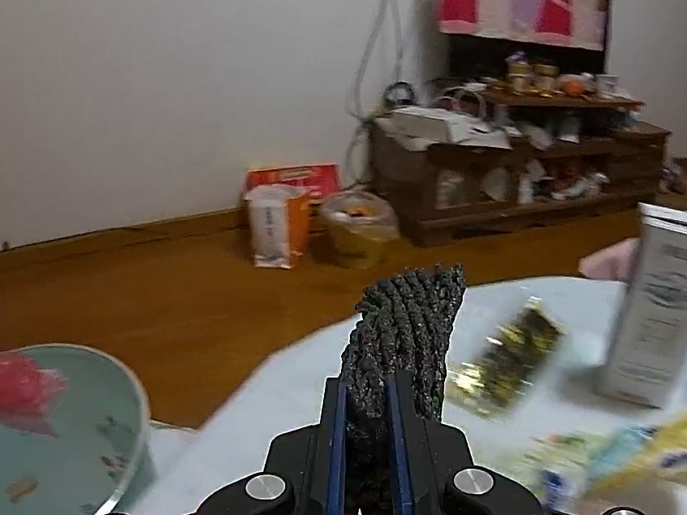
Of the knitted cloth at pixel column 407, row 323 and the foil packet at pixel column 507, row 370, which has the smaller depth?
The knitted cloth
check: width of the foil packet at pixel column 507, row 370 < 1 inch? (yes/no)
No
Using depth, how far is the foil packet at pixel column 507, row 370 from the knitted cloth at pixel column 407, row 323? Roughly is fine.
About 20 centimetres
